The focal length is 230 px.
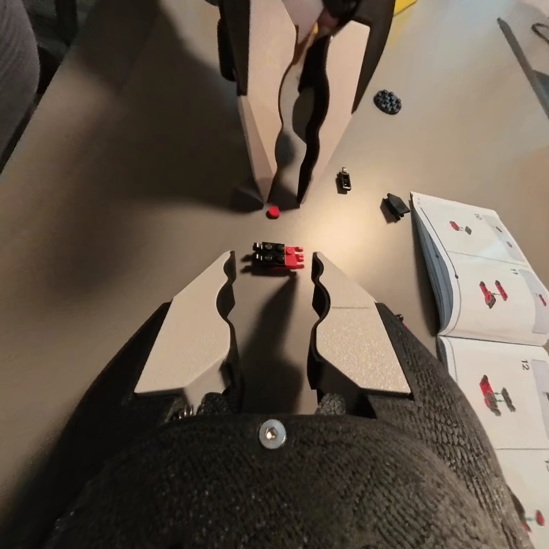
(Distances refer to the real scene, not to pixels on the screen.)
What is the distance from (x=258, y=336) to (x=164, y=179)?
129 millimetres

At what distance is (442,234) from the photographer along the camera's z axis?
0.634 ft

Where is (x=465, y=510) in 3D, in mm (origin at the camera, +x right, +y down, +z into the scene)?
(33, 41, 40)

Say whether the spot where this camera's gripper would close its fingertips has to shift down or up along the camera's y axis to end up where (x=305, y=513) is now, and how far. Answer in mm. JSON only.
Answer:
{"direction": "down", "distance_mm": 55}

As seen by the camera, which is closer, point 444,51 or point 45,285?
point 45,285

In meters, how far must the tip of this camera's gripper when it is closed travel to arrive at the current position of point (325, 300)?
0.07

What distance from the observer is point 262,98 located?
128mm

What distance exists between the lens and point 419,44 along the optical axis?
0.32 m

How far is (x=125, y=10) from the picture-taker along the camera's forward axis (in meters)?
0.21

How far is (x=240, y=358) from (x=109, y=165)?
15.7 cm

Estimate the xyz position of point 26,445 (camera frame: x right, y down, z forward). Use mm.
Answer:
(-113, 78, 105)

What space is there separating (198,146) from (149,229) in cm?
8.0

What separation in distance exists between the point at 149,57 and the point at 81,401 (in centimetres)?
26.4

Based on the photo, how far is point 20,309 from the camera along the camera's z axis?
0.396 ft

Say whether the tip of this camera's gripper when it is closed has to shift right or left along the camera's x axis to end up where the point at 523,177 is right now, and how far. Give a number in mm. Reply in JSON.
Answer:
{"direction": "right", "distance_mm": 294}

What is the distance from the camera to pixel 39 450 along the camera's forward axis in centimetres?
10.5

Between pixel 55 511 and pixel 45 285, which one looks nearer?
pixel 55 511

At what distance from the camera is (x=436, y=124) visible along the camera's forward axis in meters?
0.27

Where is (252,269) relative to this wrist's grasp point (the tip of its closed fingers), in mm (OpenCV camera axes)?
(-15, 10, 5)

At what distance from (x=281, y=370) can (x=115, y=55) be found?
11.06 inches

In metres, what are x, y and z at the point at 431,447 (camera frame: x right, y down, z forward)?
(0.035, 0.039, 0.051)

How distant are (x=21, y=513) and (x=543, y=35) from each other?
92.4 cm

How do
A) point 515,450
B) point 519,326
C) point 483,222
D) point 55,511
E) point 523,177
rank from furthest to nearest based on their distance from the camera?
1. point 523,177
2. point 483,222
3. point 519,326
4. point 515,450
5. point 55,511

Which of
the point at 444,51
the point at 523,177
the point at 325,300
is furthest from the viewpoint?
the point at 444,51

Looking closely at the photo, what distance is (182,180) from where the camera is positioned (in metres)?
0.17

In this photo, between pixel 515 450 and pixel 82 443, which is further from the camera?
pixel 515 450

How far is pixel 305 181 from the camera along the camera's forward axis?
0.17 meters
